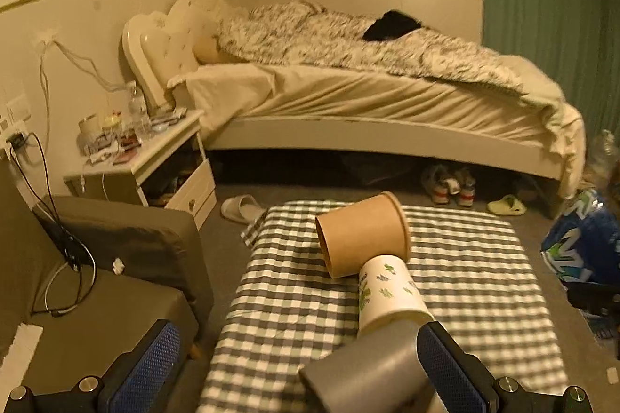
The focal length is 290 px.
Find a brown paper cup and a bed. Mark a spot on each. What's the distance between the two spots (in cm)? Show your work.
Brown paper cup: pixel (362, 234), depth ≈ 29.3 cm
Bed: pixel (379, 102), depth ≈ 99.8 cm
Difference across the image ≈ 58.1 cm
Depth difference = 99.8 - 29.3 = 70.5 cm
Distance = sqrt(difference across the image^2 + depth difference^2) = sqrt(58.1^2 + 70.5^2) = 91.4 cm
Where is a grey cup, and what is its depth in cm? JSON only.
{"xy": [369, 385], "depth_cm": 18.6}
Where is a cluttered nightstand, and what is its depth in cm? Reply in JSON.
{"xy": [143, 154], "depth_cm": 77.2}
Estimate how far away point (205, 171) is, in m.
1.199
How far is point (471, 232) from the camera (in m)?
0.376
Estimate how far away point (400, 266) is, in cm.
27.5
